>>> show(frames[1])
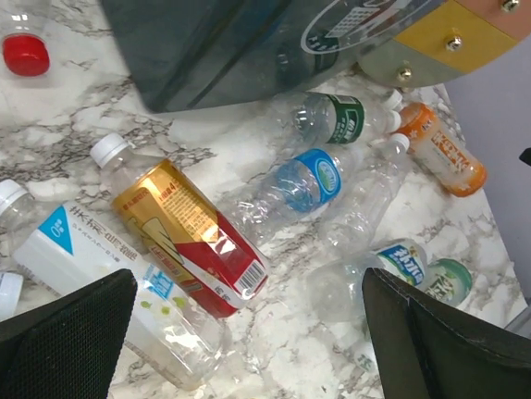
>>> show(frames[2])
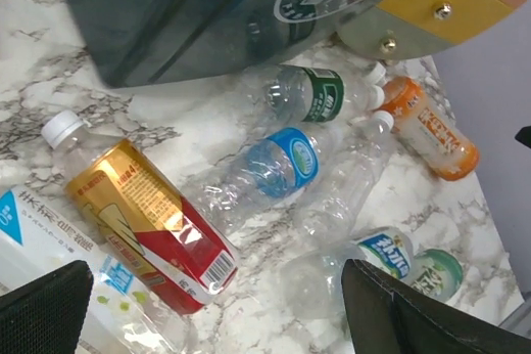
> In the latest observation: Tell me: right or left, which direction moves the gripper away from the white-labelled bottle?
right
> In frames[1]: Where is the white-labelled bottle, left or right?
left
